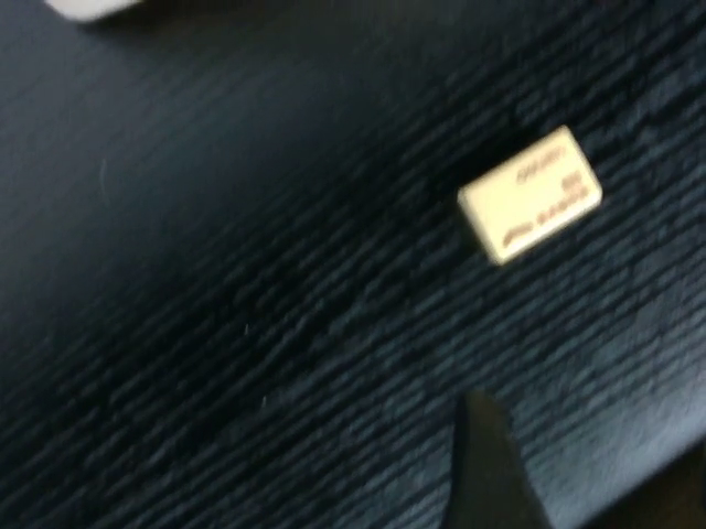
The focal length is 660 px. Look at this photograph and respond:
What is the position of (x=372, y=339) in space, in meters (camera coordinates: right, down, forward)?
(0.007, 0.021, 0.205)

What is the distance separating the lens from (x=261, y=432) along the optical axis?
0.674 ft

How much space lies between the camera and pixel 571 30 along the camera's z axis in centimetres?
20.4

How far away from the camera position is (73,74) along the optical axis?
0.202m

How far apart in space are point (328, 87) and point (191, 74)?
0.136 ft

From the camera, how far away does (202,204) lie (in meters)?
0.203

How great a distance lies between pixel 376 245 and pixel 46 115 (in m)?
0.107

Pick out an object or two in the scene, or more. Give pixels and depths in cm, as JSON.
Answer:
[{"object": "tan-yellow eraser", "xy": [532, 197], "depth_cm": 19.4}]

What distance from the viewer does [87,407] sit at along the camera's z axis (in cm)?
20.5

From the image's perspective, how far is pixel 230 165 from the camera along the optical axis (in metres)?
0.204

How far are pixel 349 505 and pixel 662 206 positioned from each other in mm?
133

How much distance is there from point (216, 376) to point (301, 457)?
124 mm

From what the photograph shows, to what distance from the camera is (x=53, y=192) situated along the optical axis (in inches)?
7.96

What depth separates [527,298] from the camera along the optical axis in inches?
8.12

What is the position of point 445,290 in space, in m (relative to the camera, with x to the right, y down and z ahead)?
(0.030, 0.005, 0.206)
